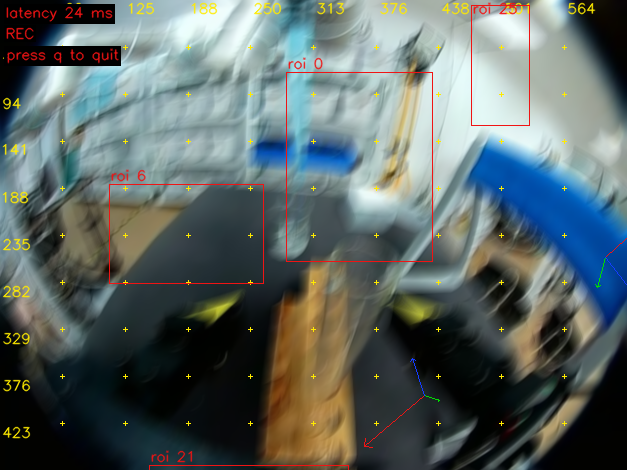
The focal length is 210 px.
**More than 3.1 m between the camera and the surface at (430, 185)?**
no

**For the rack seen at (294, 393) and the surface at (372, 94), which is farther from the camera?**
surface at (372, 94)

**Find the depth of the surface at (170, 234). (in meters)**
0.37

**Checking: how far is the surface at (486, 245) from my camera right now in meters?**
2.00

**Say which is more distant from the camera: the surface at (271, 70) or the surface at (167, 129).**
surface at (167, 129)

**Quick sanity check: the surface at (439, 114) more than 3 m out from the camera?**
no

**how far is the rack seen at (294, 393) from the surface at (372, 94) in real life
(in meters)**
1.66

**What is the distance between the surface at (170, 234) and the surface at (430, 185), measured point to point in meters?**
2.73

